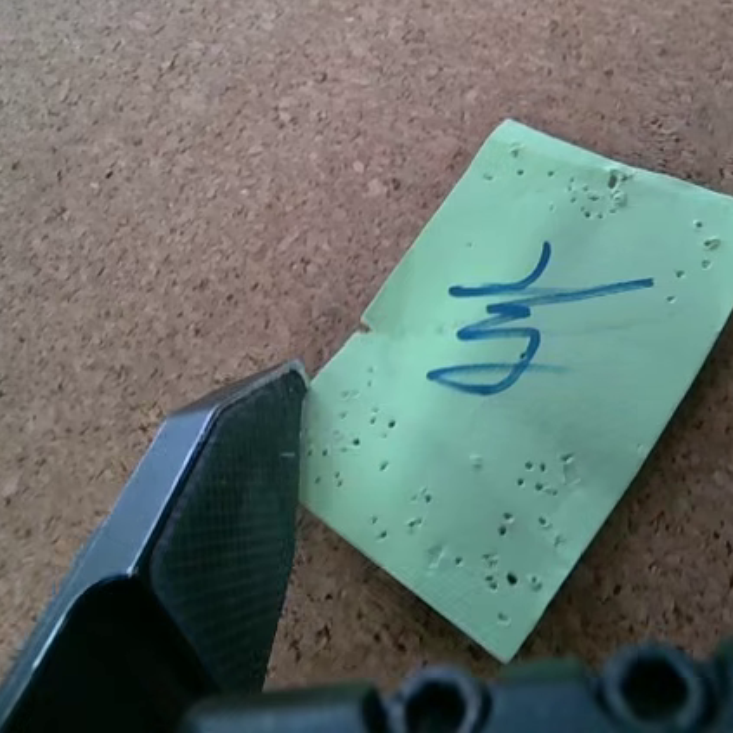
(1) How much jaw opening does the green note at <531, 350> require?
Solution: That'd be about 0.053 meters.
